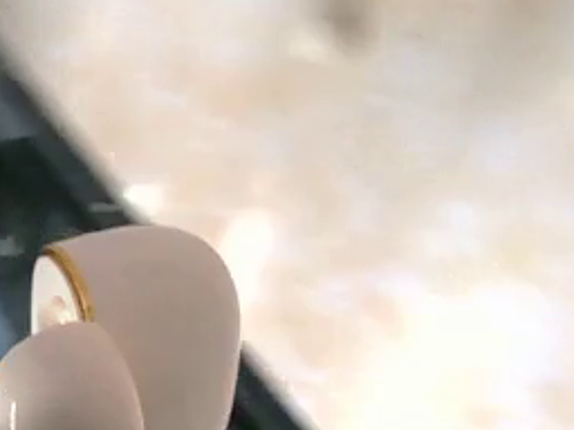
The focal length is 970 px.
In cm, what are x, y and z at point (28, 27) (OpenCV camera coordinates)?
(-13.2, -9.5, 49.3)

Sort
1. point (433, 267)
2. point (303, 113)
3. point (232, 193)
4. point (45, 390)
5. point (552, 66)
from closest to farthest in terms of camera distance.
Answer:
1. point (45, 390)
2. point (552, 66)
3. point (433, 267)
4. point (303, 113)
5. point (232, 193)

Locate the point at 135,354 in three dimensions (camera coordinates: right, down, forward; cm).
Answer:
(-2.2, 2.0, 13.9)

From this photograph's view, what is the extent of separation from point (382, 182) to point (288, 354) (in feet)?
0.281

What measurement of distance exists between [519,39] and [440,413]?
0.116 metres

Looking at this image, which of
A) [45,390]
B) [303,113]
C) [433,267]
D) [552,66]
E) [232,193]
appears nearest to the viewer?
[45,390]

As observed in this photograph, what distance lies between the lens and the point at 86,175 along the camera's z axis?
1.573 ft

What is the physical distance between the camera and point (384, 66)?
0.316 metres

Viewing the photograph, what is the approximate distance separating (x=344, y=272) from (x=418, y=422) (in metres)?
0.056

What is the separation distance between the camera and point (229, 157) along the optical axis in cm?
38.2

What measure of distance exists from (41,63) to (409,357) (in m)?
0.261

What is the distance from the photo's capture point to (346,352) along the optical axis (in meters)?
0.348

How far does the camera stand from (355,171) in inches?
13.04

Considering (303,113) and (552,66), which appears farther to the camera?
(303,113)

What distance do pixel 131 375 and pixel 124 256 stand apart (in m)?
0.022

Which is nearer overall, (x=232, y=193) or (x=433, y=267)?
(x=433, y=267)

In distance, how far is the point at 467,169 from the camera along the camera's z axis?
11.68 inches

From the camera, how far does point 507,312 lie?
0.294 metres

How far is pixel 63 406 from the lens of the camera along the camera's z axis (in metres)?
0.121

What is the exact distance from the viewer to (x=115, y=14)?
0.426 meters

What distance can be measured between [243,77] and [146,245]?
0.225 meters

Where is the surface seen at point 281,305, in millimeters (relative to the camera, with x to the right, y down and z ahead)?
(-3, 35, 372)
